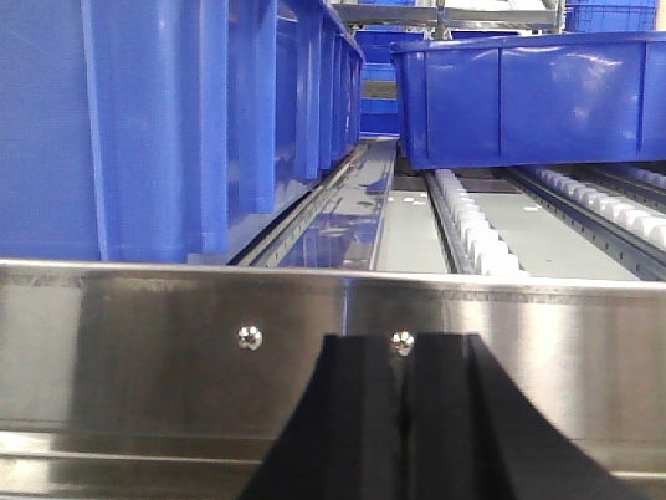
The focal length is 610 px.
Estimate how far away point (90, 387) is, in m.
0.220
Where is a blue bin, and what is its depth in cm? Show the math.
Position in the image: (644, 95)
Opposite edges: (569, 35), (574, 162)
Size in the image = sqrt((574 - 569)^2 + (162 - 35)^2) = 127 px
Actual size ≈ 16.9 cm
Distance = focal length * actual size / size in the image = 610 * 16.9 / 127 = 81.2 cm
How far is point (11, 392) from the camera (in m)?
0.218
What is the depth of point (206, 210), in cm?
26.0
